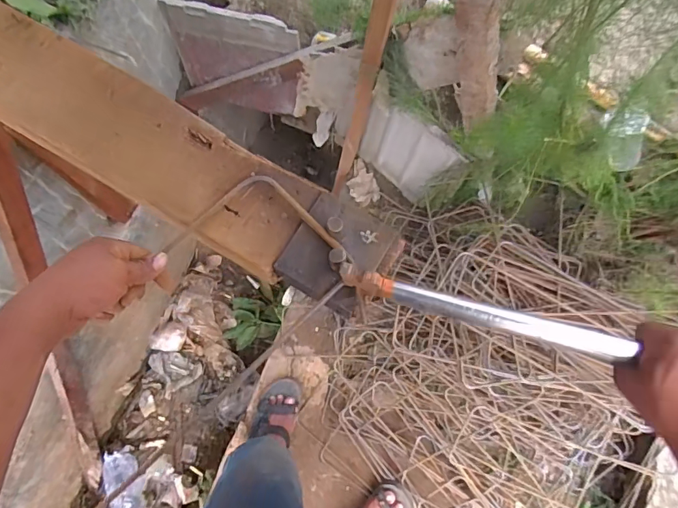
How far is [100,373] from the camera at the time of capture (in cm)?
148.0

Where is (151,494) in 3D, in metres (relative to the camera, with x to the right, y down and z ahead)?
(-0.668, 0.858, 1.626)

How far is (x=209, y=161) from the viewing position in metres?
0.494

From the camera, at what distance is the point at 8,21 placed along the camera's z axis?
53.4 centimetres

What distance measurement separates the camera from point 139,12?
3.974 ft

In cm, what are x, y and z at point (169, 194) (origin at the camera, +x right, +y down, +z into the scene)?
(-18.1, -6.4, 48.6)

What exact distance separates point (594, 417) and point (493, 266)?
41.3 cm

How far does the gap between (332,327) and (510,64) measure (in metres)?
0.808

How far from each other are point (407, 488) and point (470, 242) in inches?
25.12

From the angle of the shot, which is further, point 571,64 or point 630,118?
point 630,118

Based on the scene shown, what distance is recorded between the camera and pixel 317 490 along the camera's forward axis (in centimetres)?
119.9

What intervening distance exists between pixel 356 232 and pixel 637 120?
0.877 meters

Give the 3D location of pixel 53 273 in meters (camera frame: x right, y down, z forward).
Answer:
(-0.239, 0.017, 0.383)

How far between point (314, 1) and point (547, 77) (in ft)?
2.362

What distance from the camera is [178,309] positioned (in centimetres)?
177.0

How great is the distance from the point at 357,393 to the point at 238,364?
27.46 inches

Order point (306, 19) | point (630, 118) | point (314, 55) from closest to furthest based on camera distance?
point (630, 118) < point (314, 55) < point (306, 19)

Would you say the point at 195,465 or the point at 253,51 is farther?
the point at 195,465

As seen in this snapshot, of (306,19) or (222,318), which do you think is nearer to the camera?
(306,19)

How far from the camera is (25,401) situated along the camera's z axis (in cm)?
34.8

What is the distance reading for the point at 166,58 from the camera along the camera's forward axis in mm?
1402

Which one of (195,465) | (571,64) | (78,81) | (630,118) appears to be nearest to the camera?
(78,81)

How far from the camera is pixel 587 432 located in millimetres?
1055
